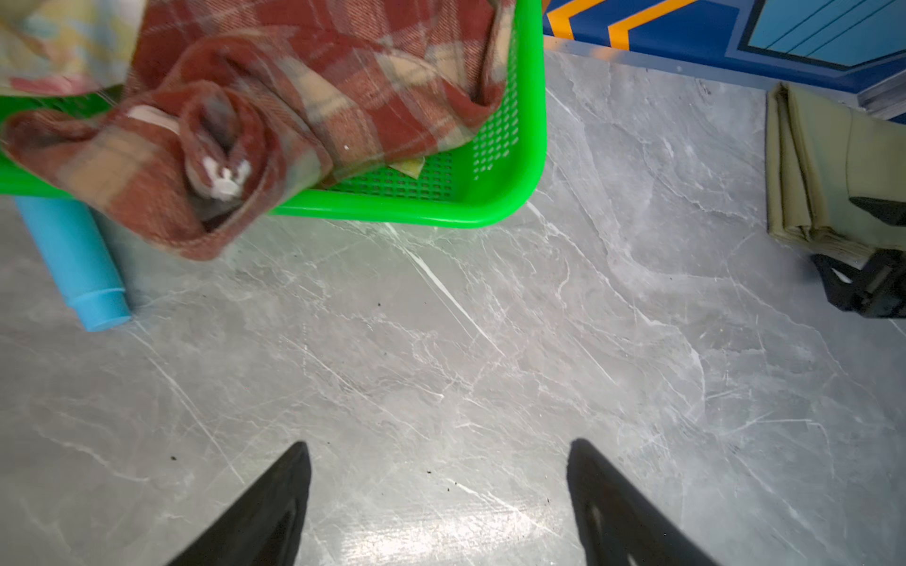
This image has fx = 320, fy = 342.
The light blue cylinder seen at column 73, row 255 is placed, relative to the red-brown plaid skirt seen at column 294, row 98, to the left in this shot.
Sliding the light blue cylinder seen at column 73, row 255 over to the red-brown plaid skirt seen at column 294, row 98 would move it in the image in this vertical direction: up.
